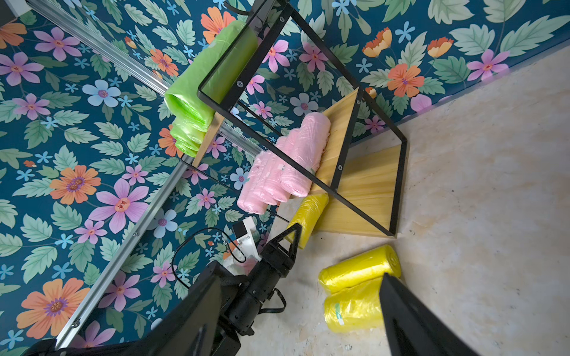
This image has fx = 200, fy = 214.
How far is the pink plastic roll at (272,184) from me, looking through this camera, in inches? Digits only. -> 13.4
